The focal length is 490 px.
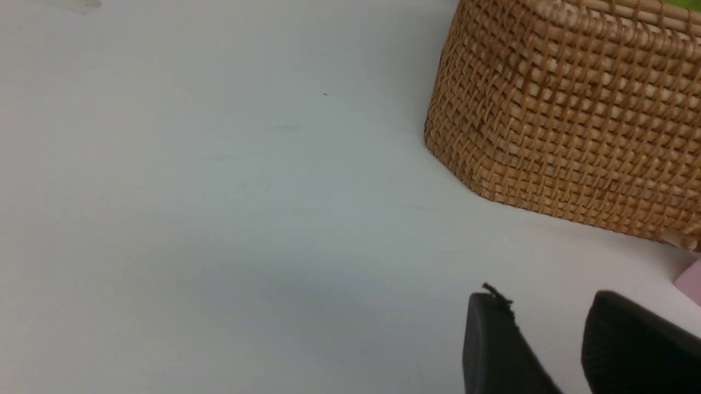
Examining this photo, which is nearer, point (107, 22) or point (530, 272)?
point (530, 272)

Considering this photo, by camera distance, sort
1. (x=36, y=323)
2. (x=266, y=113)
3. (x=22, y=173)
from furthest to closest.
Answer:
(x=266, y=113), (x=22, y=173), (x=36, y=323)

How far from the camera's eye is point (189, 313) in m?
0.22

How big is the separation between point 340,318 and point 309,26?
292 mm

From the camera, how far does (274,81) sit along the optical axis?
1.201 feet

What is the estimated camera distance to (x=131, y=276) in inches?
9.13

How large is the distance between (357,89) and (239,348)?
0.747 feet

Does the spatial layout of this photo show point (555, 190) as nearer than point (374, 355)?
No

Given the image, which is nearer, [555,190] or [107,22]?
[555,190]

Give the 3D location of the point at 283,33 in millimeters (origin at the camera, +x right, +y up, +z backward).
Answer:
(-57, 144, -420)

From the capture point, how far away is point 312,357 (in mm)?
219

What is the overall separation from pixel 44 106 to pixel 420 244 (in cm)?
24.3

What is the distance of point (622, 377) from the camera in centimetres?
10.4

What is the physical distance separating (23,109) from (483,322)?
312mm

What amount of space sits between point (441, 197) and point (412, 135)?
2.42 inches

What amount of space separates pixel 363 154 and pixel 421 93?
98 millimetres

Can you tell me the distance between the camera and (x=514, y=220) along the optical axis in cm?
30.4

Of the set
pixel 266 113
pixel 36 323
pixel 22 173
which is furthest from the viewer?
pixel 266 113

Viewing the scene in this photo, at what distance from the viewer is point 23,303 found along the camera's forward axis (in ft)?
0.70

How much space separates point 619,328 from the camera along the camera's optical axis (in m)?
0.10

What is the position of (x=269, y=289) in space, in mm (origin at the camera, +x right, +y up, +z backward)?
(-40, -42, -239)

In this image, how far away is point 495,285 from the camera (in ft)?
0.87

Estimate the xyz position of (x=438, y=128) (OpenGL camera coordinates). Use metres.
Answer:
(0.058, 0.050, -0.329)
